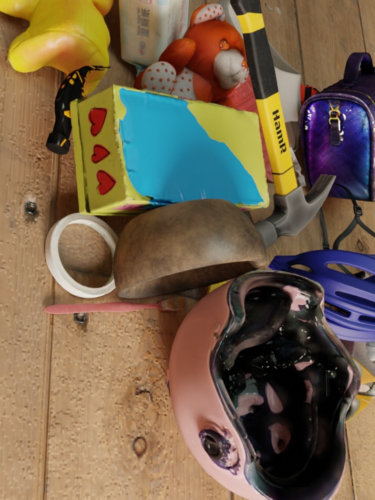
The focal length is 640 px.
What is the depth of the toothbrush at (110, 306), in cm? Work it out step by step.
Edges: (44, 308), (192, 303)
Physical size across the view ~ 16.1 cm
Size in pixels = sqrt((192 - 44)**2 + (308 - 303)**2) = 148 px
Distance = focal length * physical size / size in pixels = 640 * 16.1 / 148 = 69.6 cm
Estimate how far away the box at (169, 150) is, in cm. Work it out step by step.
Edges: (74, 152), (262, 144)
Physical size across the view ~ 20.5 cm
Size in pixels = sqrt((262 - 74)**2 + (152 - 144)**2) = 188 px
Distance = focal length * physical size / size in pixels = 640 * 20.5 / 188 = 69.8 cm
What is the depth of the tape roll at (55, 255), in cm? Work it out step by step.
Edges: (80, 213), (80, 297)
Physical size across the view ~ 9.0 cm
Size in pixels = 297 - 213 = 84 px
Distance = focal length * physical size / size in pixels = 640 * 9.0 / 84 = 68.6 cm
